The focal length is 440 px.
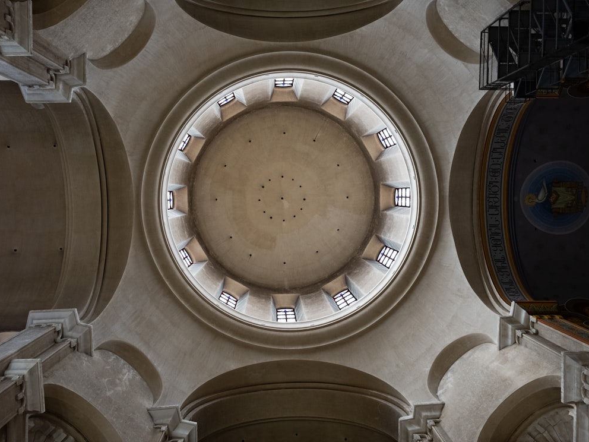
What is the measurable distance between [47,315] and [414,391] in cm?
857

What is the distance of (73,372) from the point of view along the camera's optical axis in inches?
345

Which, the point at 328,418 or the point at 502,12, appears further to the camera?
the point at 328,418

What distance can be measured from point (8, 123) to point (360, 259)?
39.6 feet

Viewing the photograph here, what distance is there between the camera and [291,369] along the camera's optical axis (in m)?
12.1

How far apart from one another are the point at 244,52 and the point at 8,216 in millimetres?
7210

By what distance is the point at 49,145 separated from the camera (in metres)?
10.7

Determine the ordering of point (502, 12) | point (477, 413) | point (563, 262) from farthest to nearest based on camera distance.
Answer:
point (563, 262) > point (477, 413) > point (502, 12)

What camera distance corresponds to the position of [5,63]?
22.4ft

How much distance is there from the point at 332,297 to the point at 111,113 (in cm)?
1003

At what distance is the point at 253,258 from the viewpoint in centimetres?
1770

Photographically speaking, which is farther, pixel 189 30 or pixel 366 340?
pixel 366 340

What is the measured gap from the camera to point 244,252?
1768cm

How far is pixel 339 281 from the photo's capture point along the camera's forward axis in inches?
672

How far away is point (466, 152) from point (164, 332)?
900cm

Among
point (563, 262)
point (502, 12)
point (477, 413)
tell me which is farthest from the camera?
point (563, 262)

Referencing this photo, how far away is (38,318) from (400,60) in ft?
32.4

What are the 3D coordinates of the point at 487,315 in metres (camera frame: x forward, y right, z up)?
(10.21, 4.45, -2.17)

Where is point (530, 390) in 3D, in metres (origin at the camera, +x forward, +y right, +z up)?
(8.58, 4.57, -3.27)

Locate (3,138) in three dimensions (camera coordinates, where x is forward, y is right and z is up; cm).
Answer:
(1067, -702, 200)

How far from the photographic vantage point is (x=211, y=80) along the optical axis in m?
11.1

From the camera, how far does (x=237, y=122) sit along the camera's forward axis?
1717 centimetres
